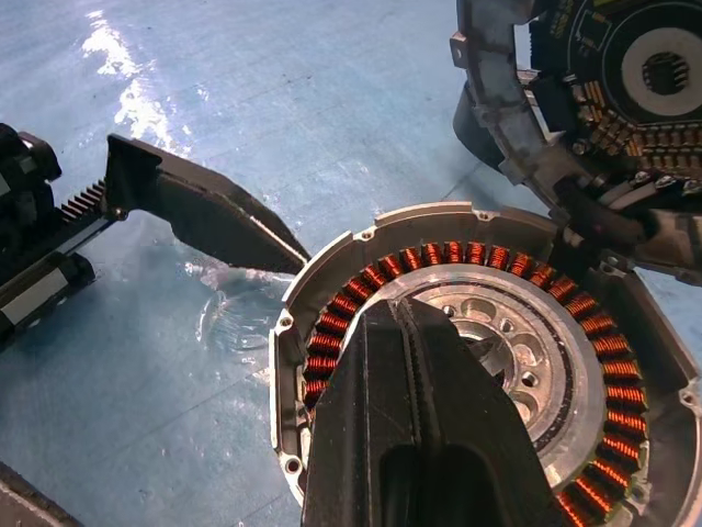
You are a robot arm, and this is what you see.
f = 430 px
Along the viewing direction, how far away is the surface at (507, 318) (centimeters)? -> approximately 10.9 centimeters
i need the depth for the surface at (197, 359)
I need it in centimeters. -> approximately 14.0 centimeters
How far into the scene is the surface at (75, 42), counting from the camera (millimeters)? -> approximately 262 millimeters
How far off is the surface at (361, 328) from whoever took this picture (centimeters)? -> approximately 8.3 centimeters
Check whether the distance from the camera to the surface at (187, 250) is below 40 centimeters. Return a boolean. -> true
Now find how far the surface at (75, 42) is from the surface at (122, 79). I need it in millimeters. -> approximately 60 millimeters
